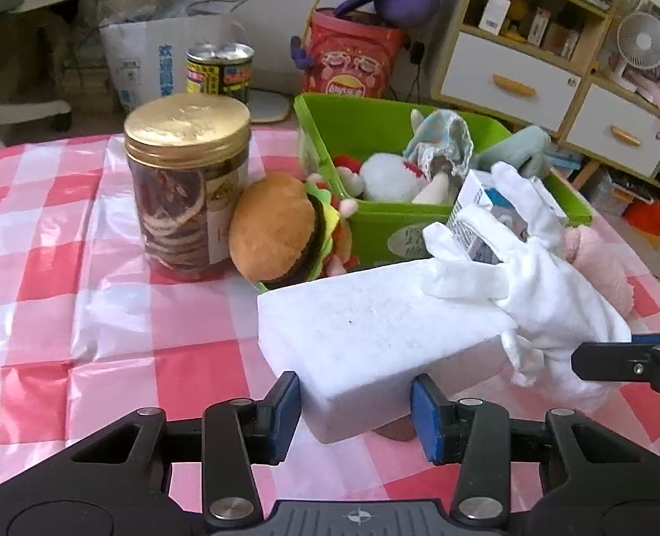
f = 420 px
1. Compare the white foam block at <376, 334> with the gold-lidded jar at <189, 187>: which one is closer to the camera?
the white foam block
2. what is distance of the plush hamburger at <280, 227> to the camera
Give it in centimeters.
about 23 cm
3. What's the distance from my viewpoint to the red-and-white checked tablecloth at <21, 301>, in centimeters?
about 24 cm
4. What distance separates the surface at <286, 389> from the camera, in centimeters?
about 12 cm
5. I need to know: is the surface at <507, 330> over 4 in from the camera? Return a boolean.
true
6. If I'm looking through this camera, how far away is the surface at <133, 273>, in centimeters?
about 28 cm
